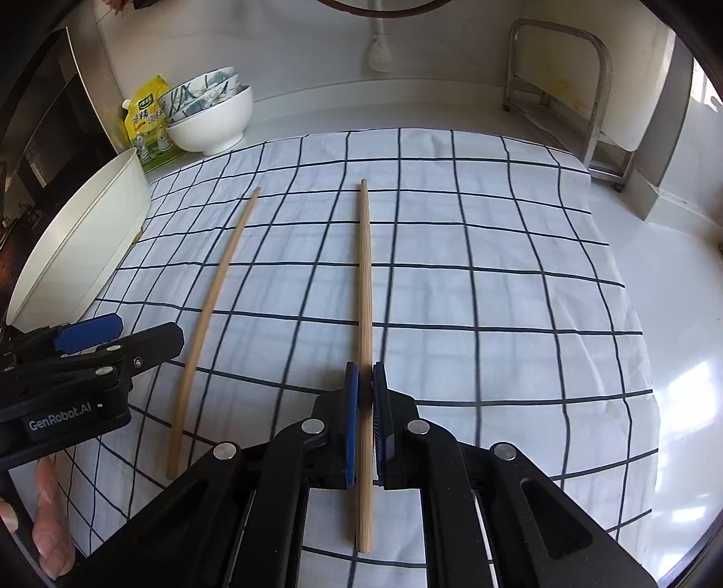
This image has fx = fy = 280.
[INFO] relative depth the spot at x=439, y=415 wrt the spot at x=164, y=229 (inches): -4.3
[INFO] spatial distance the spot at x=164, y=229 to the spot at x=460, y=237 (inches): 10.9
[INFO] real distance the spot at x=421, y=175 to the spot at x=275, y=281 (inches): 5.7
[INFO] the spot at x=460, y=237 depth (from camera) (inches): 6.6
